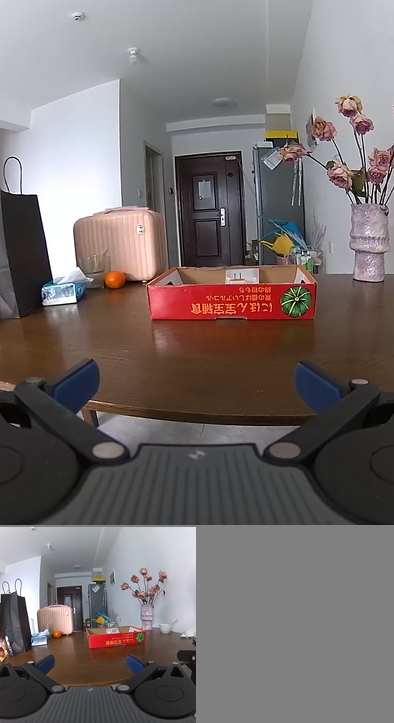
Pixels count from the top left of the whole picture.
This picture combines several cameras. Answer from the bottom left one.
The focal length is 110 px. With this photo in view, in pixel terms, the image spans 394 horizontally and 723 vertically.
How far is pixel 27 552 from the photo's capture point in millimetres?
2139

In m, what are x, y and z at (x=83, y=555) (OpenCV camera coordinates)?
(-0.400, -2.118, 2.927)

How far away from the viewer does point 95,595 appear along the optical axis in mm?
3420

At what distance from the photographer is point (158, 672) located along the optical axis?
8.1 centimetres

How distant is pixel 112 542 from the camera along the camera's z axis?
7.090 ft

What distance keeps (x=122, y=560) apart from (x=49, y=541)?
1774 mm

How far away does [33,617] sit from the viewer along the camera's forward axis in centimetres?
271.8

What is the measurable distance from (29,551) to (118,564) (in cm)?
235.8

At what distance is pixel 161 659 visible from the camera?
0.371m

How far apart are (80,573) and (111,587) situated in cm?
240.5

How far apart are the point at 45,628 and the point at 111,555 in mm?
2652

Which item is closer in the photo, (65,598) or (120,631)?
(120,631)

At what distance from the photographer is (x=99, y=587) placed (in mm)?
3397

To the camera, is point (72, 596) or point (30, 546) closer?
point (30, 546)

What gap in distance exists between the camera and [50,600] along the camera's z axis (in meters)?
4.125

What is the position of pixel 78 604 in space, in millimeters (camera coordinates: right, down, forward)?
(-871, -943, 5041)

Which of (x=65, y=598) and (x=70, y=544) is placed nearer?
(x=70, y=544)
